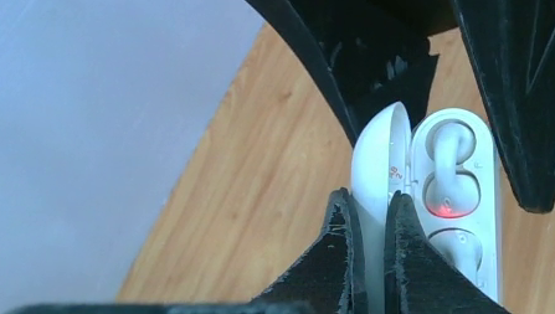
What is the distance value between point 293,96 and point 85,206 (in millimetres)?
241

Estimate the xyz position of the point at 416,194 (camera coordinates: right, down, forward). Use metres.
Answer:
(0.038, 0.010, 0.143)

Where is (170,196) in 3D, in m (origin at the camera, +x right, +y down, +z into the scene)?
(-0.116, 0.044, 0.639)

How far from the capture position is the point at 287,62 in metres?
0.66

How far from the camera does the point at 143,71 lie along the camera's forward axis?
587 millimetres

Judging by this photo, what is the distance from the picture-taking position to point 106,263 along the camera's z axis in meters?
0.59

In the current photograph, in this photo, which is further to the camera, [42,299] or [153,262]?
[153,262]

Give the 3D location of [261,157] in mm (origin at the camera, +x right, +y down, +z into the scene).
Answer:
(-15, 0, 604)

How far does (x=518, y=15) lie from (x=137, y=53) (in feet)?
1.60

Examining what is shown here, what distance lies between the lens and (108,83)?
1.837 ft

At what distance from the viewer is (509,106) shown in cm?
14.1

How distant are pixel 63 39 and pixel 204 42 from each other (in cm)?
16.5

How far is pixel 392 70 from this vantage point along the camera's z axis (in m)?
0.20

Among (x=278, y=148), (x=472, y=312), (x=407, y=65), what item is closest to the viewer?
(x=472, y=312)

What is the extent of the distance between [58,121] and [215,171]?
0.546ft

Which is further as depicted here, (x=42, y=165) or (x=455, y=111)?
(x=42, y=165)

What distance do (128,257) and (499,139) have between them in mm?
526

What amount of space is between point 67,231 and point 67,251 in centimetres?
2.0

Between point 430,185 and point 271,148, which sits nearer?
point 430,185

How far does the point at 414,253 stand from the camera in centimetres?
9.7

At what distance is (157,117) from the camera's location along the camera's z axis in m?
0.61

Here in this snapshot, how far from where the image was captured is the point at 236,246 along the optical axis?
561 mm

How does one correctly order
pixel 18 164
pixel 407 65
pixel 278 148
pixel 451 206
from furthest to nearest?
pixel 278 148 → pixel 18 164 → pixel 407 65 → pixel 451 206
